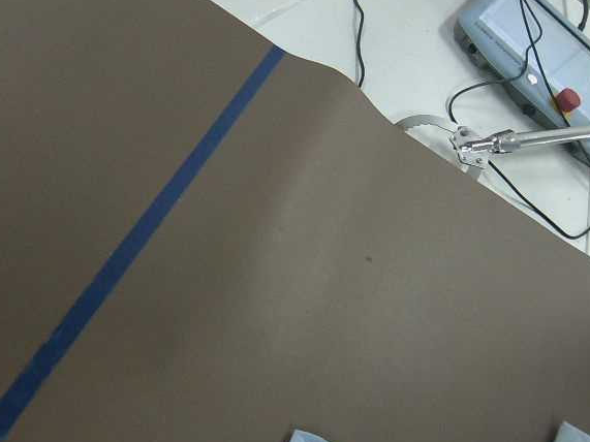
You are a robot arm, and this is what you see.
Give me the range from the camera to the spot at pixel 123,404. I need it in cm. Looks like 21.1cm.
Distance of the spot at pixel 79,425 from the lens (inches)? Around 7.9in.
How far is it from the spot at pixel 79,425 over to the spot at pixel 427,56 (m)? ~0.558m
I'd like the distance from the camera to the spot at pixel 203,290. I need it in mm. 247mm, roughly.
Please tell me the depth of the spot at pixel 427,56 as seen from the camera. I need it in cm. 60.1cm, roughly.
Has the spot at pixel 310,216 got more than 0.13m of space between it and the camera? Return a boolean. true
